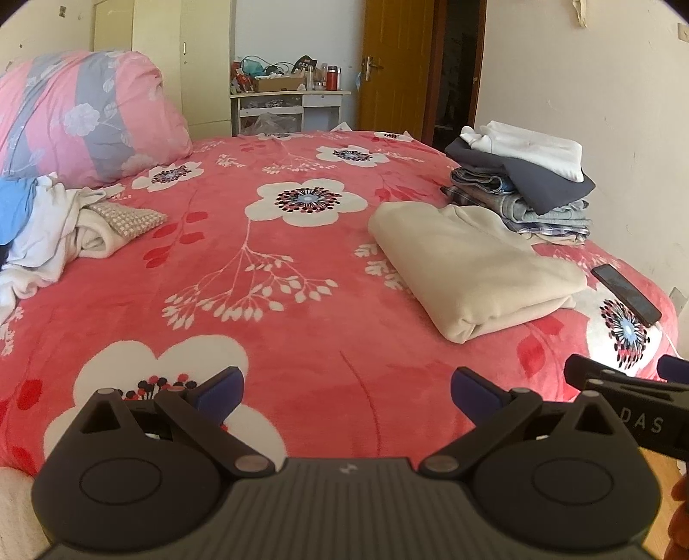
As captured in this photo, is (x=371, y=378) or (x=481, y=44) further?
(x=481, y=44)

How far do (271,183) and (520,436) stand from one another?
2.360ft

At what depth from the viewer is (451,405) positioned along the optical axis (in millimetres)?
254

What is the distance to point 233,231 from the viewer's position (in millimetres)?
510

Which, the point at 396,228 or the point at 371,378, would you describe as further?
the point at 396,228

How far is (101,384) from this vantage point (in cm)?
23.8

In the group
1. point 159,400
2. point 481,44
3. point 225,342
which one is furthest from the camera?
point 481,44

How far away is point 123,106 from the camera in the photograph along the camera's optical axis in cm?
64.7

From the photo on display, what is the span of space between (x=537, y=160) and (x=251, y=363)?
537mm

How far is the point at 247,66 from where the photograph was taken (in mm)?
1857

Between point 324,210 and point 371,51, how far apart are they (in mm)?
2045

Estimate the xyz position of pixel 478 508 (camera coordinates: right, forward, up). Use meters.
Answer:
(0.024, 0.045, -0.039)

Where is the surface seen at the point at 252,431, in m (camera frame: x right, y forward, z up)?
(-0.072, 0.225, -0.105)

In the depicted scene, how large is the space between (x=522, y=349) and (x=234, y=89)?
7.689 feet

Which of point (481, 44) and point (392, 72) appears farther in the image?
point (392, 72)

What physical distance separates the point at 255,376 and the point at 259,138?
1.157 meters

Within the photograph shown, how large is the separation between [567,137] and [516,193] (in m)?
1.188

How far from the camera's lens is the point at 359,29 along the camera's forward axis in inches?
75.20

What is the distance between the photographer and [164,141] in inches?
31.96

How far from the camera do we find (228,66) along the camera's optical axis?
1644 mm

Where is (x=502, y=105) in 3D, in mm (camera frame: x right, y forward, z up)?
(946, 1520, 1142)

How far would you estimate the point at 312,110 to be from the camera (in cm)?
206.4

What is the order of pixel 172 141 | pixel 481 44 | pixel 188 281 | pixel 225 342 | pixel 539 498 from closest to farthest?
pixel 539 498, pixel 225 342, pixel 188 281, pixel 172 141, pixel 481 44
